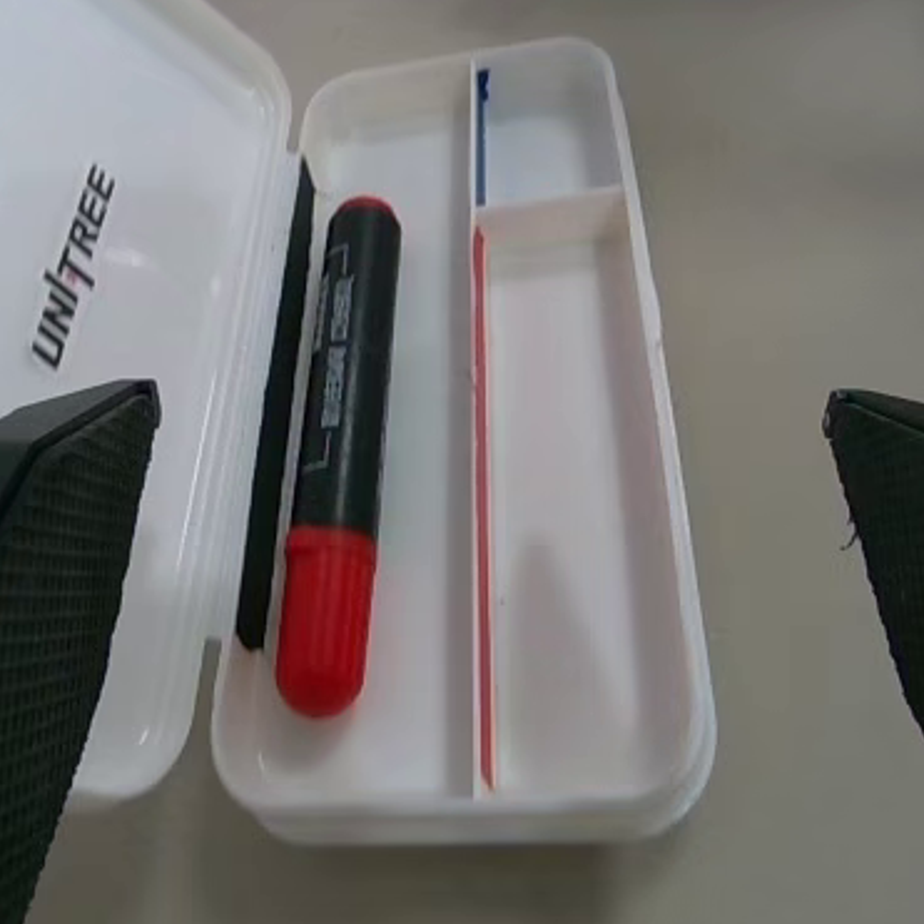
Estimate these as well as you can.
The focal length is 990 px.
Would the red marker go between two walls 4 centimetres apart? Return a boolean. True
